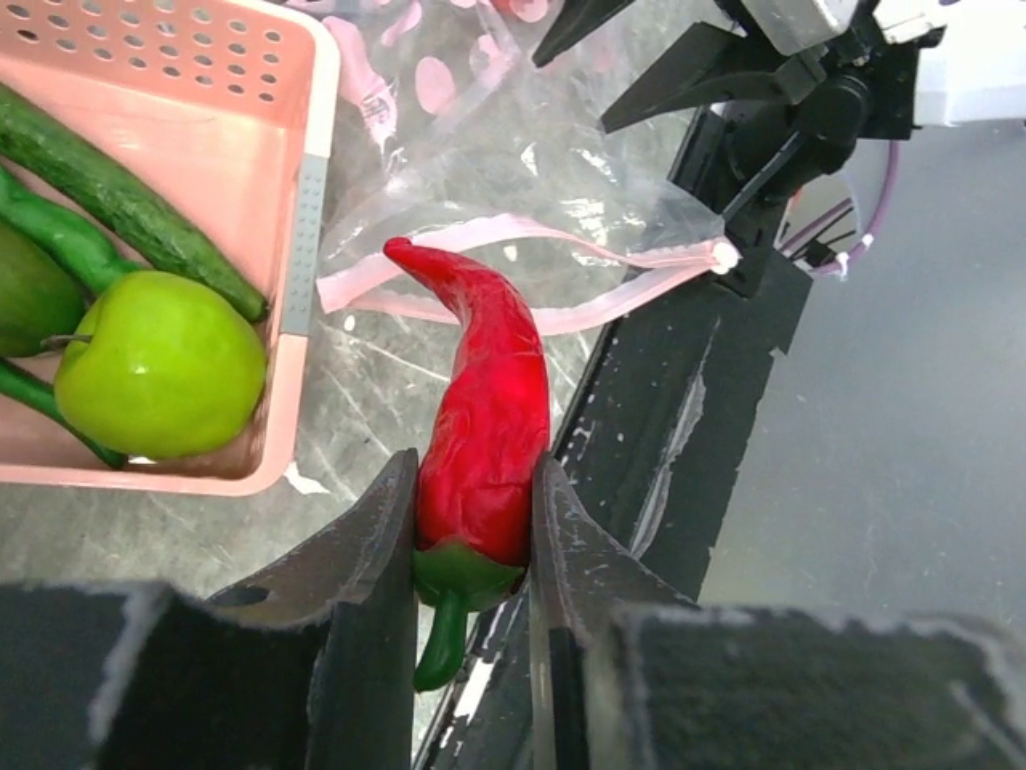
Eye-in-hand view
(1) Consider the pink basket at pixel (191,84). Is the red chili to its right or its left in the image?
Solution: right
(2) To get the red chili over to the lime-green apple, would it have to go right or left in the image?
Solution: left
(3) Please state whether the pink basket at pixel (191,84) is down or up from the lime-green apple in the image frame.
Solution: up
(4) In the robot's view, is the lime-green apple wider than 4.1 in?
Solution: No
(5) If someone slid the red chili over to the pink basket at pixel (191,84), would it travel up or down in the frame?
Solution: up
